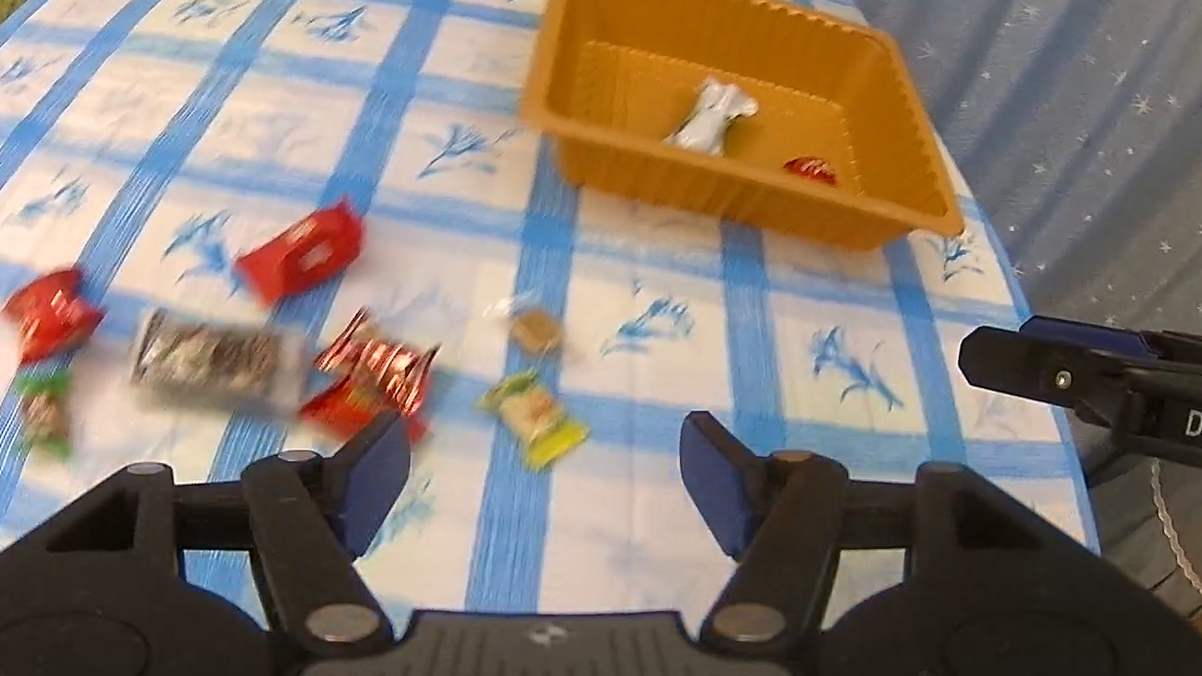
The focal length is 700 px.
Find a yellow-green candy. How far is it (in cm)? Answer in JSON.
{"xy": [531, 417], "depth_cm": 30.0}
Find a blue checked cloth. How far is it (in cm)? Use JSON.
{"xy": [342, 105], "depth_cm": 42.9}
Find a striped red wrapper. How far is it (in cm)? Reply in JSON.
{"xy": [370, 378], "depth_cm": 29.7}
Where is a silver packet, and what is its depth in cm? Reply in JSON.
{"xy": [708, 120], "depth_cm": 43.8}
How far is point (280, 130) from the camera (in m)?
0.405
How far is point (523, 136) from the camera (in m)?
0.438
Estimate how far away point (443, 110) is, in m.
0.443
